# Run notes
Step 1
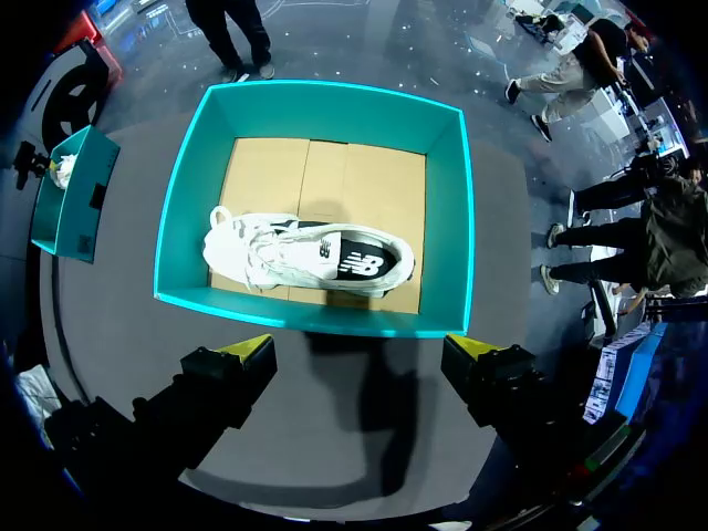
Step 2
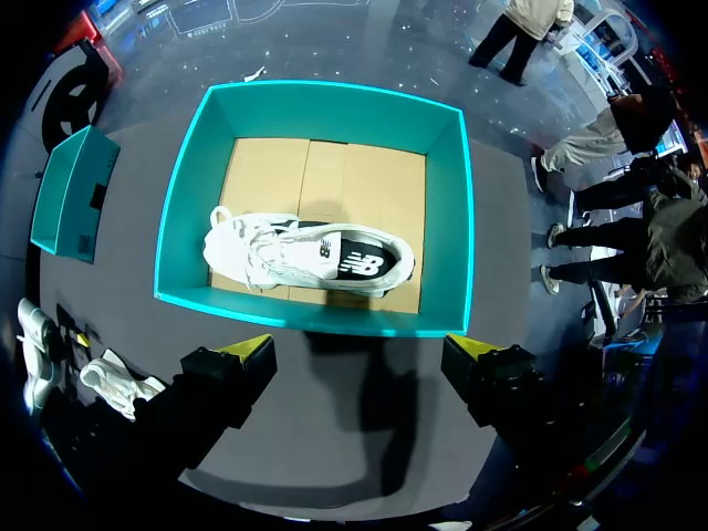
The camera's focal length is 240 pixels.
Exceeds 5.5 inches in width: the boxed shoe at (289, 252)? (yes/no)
no

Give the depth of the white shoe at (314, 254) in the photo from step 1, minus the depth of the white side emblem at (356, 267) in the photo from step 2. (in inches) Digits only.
-2.3

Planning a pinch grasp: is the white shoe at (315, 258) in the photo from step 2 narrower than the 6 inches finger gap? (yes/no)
yes

